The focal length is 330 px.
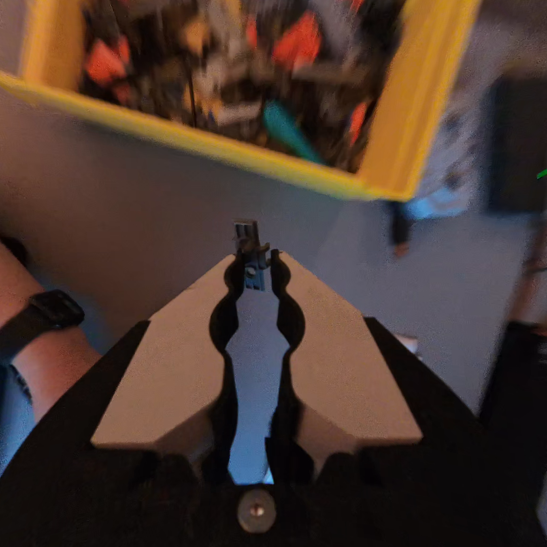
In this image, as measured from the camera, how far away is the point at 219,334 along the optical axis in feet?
0.311

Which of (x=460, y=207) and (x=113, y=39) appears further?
(x=460, y=207)

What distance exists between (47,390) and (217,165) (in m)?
0.233

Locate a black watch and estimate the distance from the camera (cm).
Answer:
[37, 316], 23.4 cm

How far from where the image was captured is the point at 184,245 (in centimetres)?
31.6

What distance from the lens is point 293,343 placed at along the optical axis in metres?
0.100

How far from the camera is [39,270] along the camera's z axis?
29.8 cm

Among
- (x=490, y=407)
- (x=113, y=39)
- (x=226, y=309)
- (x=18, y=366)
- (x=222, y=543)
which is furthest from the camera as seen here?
(x=490, y=407)

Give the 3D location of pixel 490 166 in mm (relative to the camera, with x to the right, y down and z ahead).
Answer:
(221, -109, 345)

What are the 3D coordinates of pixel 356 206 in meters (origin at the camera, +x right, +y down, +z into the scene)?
(0.082, -0.068, 0.335)

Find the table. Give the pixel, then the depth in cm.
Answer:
[134,189], 30.4 cm

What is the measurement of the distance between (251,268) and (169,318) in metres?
0.062

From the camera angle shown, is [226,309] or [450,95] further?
[450,95]

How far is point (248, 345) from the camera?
0.334m

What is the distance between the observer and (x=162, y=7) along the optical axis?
0.278 metres

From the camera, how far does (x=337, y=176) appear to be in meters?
0.227

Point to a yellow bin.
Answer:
[168,137]

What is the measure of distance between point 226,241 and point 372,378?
10.23 inches

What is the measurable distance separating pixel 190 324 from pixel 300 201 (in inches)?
10.04

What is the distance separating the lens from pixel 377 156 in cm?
29.1
